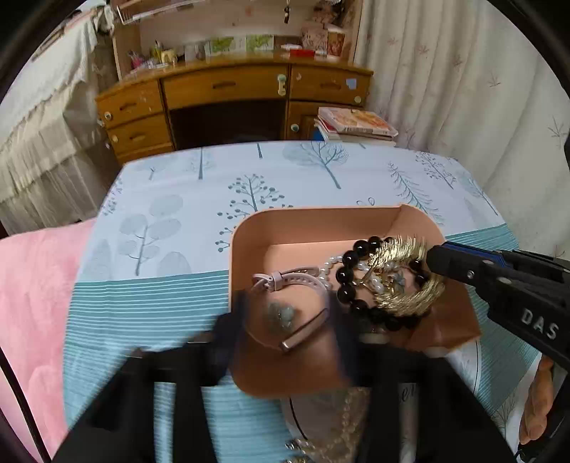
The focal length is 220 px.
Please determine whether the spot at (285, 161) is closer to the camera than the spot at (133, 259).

No

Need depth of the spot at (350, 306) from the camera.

It's 0.156m away.

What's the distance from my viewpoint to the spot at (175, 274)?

Somewhere near 0.176m.

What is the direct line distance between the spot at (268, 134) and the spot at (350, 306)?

They're about 1.152m apart.

